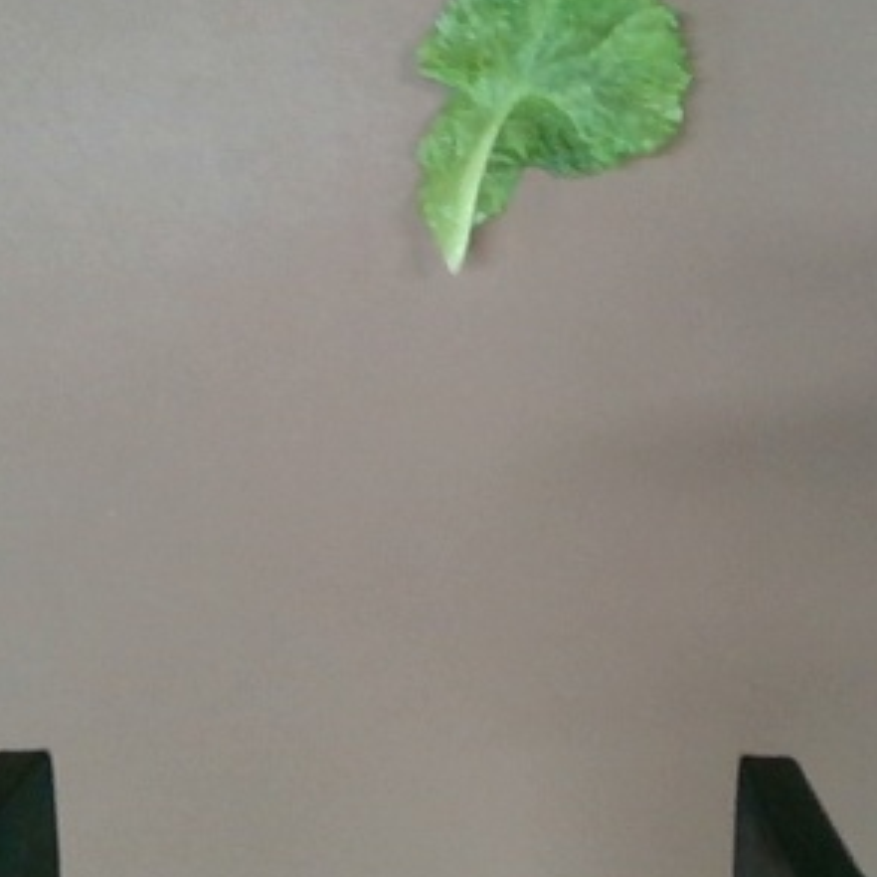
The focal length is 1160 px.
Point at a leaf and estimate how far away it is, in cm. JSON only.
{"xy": [562, 61], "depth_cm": 56.6}
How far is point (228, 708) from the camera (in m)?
0.658
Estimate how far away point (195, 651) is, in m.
0.652
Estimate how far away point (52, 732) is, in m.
0.668
